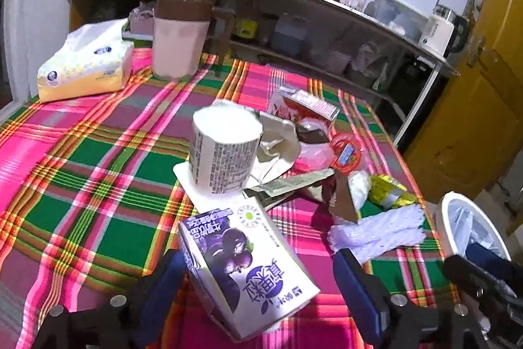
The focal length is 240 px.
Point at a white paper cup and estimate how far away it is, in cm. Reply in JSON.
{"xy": [227, 133], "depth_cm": 14.9}
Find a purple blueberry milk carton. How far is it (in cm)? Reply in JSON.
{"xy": [247, 275], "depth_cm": 11.1}
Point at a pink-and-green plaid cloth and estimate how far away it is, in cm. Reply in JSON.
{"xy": [73, 204], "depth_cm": 14.1}
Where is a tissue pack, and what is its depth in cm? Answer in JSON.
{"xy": [93, 61], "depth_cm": 20.8}
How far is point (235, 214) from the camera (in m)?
0.133
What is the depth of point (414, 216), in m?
0.189
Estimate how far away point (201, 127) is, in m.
0.147
